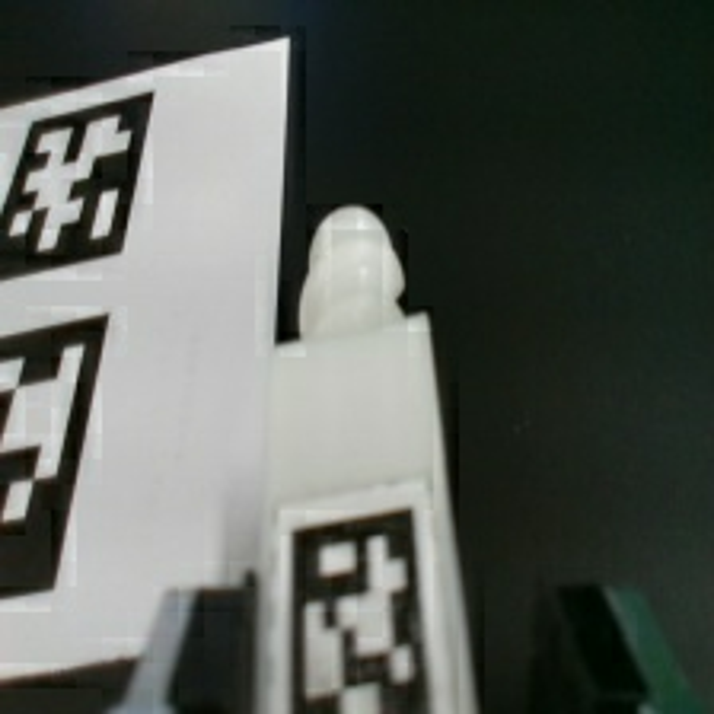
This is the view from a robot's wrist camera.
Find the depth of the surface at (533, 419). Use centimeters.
11.8
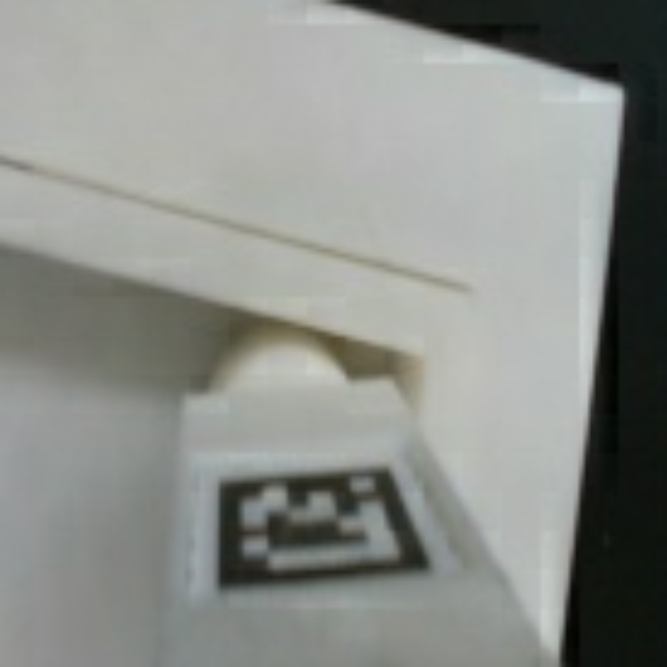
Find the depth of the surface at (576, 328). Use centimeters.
12.5
